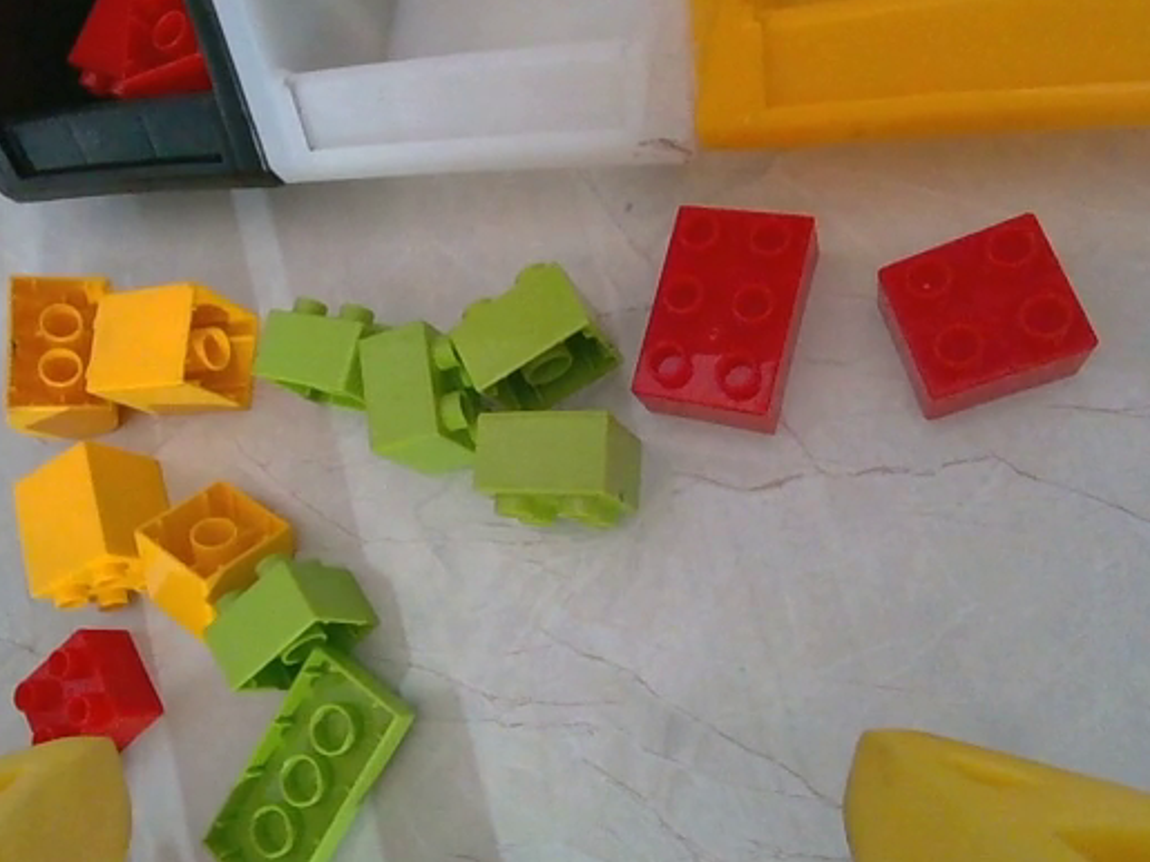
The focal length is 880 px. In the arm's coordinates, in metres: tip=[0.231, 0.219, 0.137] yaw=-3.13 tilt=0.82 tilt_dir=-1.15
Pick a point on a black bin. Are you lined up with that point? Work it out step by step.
Black bin: pixel (14, 45)
Spot straight below the gripper: (696, 732)
Gap right in the image ≈ -0.204 m
Gap up in the image ≈ 0.225 m
Image right, in the arm's axes = (cos(yaw), sin(yaw)) = (cos(-3.13), sin(-3.13)) = (-1.000, -0.012)
Image up, in the arm's axes = (-sin(yaw), cos(yaw)) = (0.012, -1.000)
Move = gap right * image right + gap up * image up = -0.204 * (-1.000, -0.012) + 0.225 * (0.012, -1.000) = (0.207, -0.223) m
Goal = tip + move = (0.231, 0.219) + (0.207, -0.223) = (0.438, -0.004) m
Length of the move = sqrt(0.207^2 + (-0.223)^2) = 0.304 m
Lined up (within 0.02 m)? 0.304 >= 0.02, so no
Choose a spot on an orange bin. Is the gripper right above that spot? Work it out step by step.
Orange bin: pixel (927, 45)
Spot straight below the gripper: (696, 732)
Gap right in the image ≈ 0.065 m
Gap up in the image ≈ 0.133 m
Image right, in the arm's axes = (cos(yaw), sin(yaw)) = (cos(-3.13), sin(-3.13)) = (-1.000, -0.012)
Image up, in the arm's axes = (-sin(yaw), cos(yaw)) = (0.012, -1.000)
Move = gap right * image right + gap up * image up = 0.065 * (-1.000, -0.012) + 0.133 * (0.012, -1.000) = (-0.063, -0.134) m
Goal = tip + move = (0.231, 0.219) + (-0.063, -0.134) = (0.168, 0.085) m
Length of the move = sqrt((-0.063)^2 + (-0.134)^2) = 0.148 m
Lined up (within 0.02 m)? 0.148 >= 0.02, so no
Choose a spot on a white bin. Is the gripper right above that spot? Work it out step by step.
White bin: pixel (438, 92)
Spot straight below the gripper: (696, 732)
Gap right in the image ≈ -0.043 m
Gap up in the image ≈ 0.156 m
Image right, in the arm's axes = (cos(yaw), sin(yaw)) = (cos(-3.13), sin(-3.13)) = (-1.000, -0.012)
Image up, in the arm's axes = (-sin(yaw), cos(yaw)) = (0.012, -1.000)
Move = gap right * image right + gap up * image up = -0.043 * (-1.000, -0.012) + 0.156 * (0.012, -1.000) = (0.045, -0.155) m
Goal = tip + move = (0.231, 0.219) + (0.045, -0.155) = (0.276, 0.064) m
Length of the move = sqrt(0.045^2 + (-0.155)^2) = 0.161 m
Lined up (within 0.02 m)? 0.161 >= 0.02, so no
